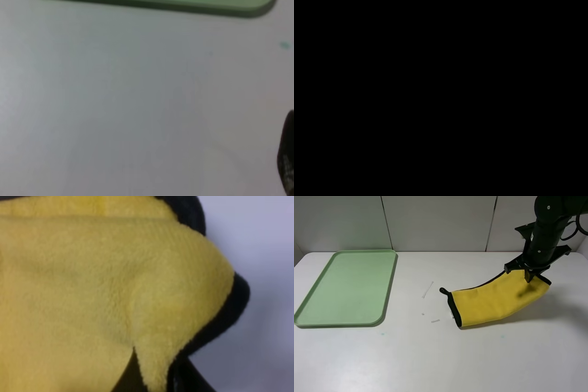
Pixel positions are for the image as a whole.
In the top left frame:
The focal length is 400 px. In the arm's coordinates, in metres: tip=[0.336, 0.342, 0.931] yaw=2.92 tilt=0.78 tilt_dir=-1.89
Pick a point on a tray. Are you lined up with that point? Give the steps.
Tray: pixel (143, 0)
Spot straight below the gripper: (80, 181)
Gap right in the image ≈ 0.057 m
Gap up in the image ≈ 0.160 m
Image right, in the arm's axes = (cos(yaw), sin(yaw)) = (cos(2.92), sin(2.92)) = (-0.976, 0.220)
Image up, in the arm's axes = (-sin(yaw), cos(yaw)) = (-0.220, -0.976)
Move = gap right × image right + gap up × image up = 0.057 × (-0.976, 0.220) + 0.160 × (-0.220, -0.976) = (-0.091, -0.144) m
New position = tip + move = (0.336, 0.342) + (-0.091, -0.144) = (0.245, 0.198) m
Length of the move = √((-0.091)² + (-0.144)²) = 0.170 m
Lined up (within 0.02 m)? 0.170 ≥ 0.02, so no
